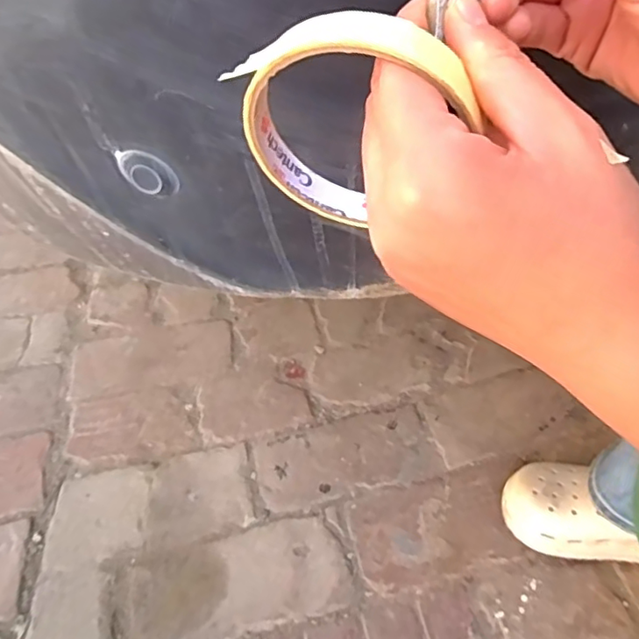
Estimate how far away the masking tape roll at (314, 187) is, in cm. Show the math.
Endpoints: (271, 183), (443, 42)
True span ≈ 7.7 cm
Span in the image = √((443 − 271)² + (183 − 42)²) = 222 px
Focal length ≈ 580 px
Distance = focal length × true span / span in the image = 580 × 7.7 / 222 = 20.1 cm
